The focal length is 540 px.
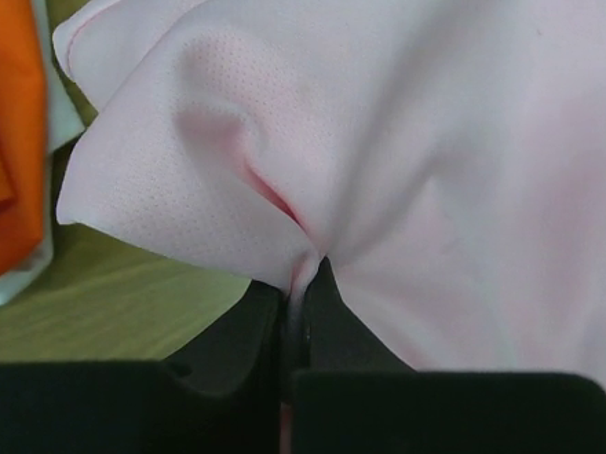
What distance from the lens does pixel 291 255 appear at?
123mm

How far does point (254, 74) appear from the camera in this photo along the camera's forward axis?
126 mm

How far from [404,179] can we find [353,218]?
0.025 meters

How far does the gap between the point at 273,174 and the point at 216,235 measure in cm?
2.3

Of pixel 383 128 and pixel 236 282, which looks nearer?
pixel 383 128

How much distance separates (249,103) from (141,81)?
0.081 feet

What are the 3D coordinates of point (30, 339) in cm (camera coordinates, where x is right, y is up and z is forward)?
(-14.8, -6.1, 30.0)

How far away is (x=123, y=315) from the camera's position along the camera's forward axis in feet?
0.937

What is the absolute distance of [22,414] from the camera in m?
0.033

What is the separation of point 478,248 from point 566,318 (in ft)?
0.149

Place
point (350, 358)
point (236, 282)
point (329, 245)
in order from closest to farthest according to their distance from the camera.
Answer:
point (350, 358)
point (329, 245)
point (236, 282)

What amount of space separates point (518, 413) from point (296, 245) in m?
0.094

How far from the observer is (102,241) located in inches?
11.30

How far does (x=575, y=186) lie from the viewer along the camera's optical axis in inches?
7.75

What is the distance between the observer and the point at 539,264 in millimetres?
196

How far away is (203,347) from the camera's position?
0.086m

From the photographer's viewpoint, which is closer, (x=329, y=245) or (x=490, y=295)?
(x=329, y=245)

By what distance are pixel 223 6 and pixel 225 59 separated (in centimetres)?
1.8

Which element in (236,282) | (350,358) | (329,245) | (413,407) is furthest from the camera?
(236,282)

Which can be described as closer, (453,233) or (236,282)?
(453,233)

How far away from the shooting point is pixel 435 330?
173 mm

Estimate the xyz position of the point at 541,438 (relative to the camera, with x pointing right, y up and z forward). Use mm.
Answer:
(14, -12, 30)

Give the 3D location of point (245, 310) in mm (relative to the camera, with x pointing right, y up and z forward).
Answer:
(-11, -16, 103)
